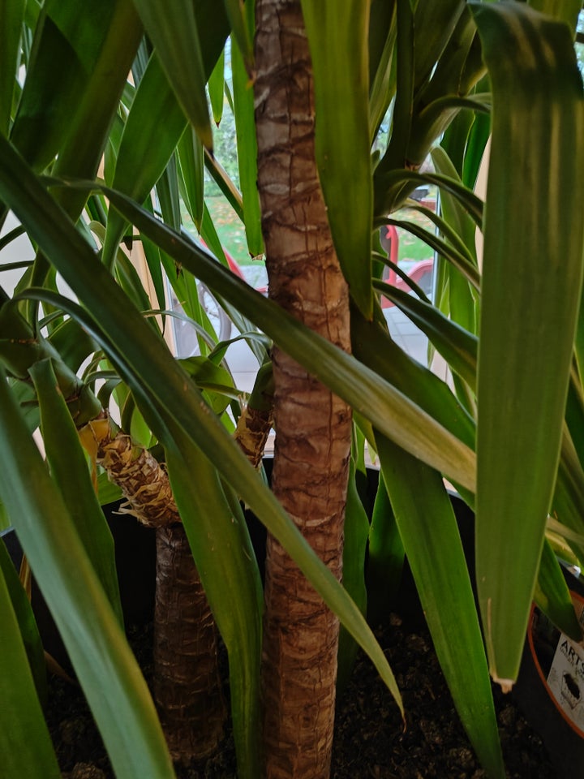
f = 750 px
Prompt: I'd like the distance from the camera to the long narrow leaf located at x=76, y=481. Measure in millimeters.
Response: Around 553 mm.

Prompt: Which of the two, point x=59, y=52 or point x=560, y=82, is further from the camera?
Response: point x=59, y=52

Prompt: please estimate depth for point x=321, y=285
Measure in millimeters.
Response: 524 mm from the camera.

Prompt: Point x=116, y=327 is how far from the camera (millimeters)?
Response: It's roughly 454 mm from the lens.

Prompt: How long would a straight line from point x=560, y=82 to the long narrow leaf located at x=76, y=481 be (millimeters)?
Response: ~409 mm

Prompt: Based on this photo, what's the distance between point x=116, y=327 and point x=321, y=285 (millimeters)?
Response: Just about 149 mm.

